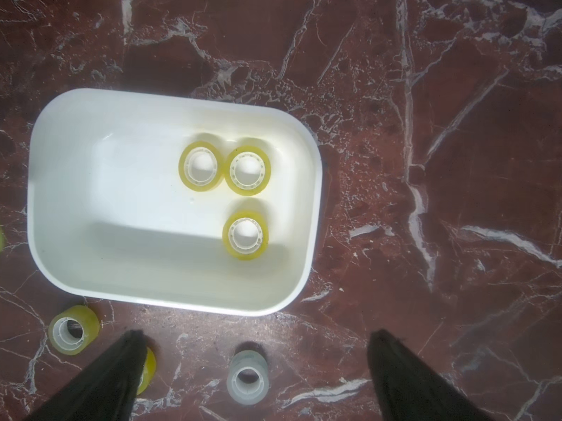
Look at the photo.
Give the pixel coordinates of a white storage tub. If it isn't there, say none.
column 33, row 204
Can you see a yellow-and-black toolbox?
no
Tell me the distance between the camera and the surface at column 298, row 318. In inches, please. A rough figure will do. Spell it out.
eleven inches
